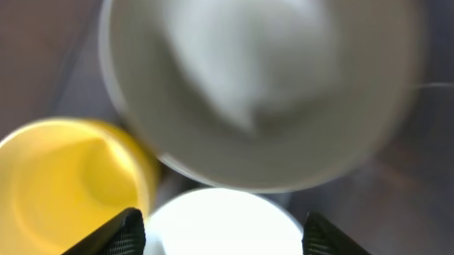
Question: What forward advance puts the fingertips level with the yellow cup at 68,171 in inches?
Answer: 4.2

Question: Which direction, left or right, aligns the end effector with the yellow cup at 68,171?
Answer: left

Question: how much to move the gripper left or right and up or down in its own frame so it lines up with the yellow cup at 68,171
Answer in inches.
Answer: left: 4.2, down: 1.9

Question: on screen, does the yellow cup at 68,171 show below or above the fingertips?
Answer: above

